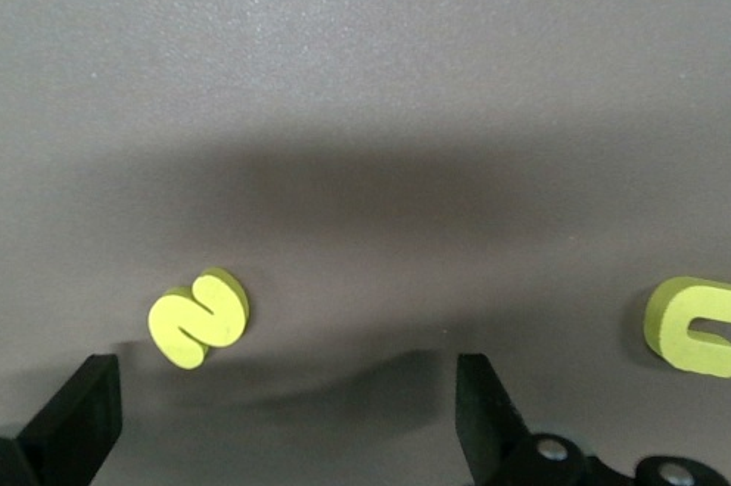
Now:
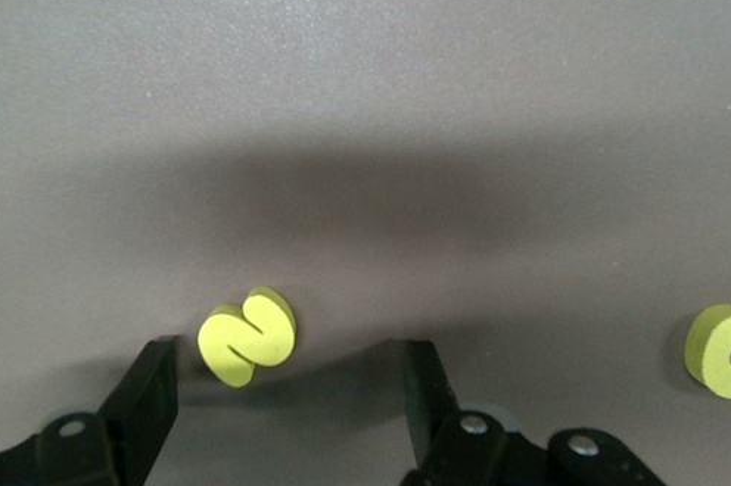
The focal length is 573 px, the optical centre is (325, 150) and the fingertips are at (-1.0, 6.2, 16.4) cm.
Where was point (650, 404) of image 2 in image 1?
[615, 381]
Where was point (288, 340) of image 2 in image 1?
[239, 321]
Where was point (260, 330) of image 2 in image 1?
[210, 311]
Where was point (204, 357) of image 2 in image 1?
[154, 339]
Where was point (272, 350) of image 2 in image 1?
[223, 330]
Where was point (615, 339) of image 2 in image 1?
[574, 314]
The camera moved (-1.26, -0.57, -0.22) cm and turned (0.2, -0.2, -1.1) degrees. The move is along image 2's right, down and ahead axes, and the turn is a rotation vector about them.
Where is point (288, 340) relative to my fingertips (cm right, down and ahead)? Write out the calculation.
Same point in image 1: (239, 321)
Lens distortion: small
Corrected for the turn = (239, 321) rotated by (-0.2, 0.2, 1.1) degrees = (238, 321)
Disparity in x = 238 − 288 = -50 px
Pixels from centre = 238 − 325 = -87 px
Depth = (focal length × move right − pixels from centre × move ahead) / disparity = (573 × (-1.26) − (-87) × (-0.22)) / (-50) = (-721.98 − 19.14) / (-50) = -741.12 / (-50) = 14.8 cm
Right of the camera = (x − centre x) × depth / focal length = (288 − 325) × 14.8 / 573 = -1.0 cm
Down from the camera = (y − centre y) × depth / focal length = (340 − 150) × 14.8 / 573 = 4.9 cm
From the fingertips = (right, down, depth) − fingertips = (-1.0, 4.9, 14.8) − (-1.0, 6.2, 16.4) = (0.0, -1.3, -1.6) cm
Would closing now pinch that exact spot? maybe
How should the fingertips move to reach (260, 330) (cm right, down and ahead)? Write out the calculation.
Same point in image 1: (210, 311)
Lens distortion: small
Corrected for the turn = (210, 311) rotated by (-0.2, 0.2, 1.1) degrees = (209, 311)
Disparity in x = 209 − 260 = -51 px
Pixels from centre = 209 − 325 = -116 px
Depth = (focal length × move right − pixels from centre × move ahead) / disparity = (573 × (-1.26) − (-116) × (-0.22)) / (-51) = (-721.98 − 25.52) / (-51) = -747.5 / (-51) = 14.7 cm
Right of the camera = (x − centre x) × depth / focal length = (260 − 325) × 14.7 / 573 = -1.7 cm
Down from the camera = (y − centre y) × depth / focal length = (330 − 150) × 14.7 / 573 = 4.6 cm
From the fingertips = (right, down, depth) − fingertips = (-1.7, 4.6, 14.7) − (-1.0, 6.2, 16.4) = (-0.7, -1.6, -1.7) cm
Would closing now pinch that exact spot? maybe
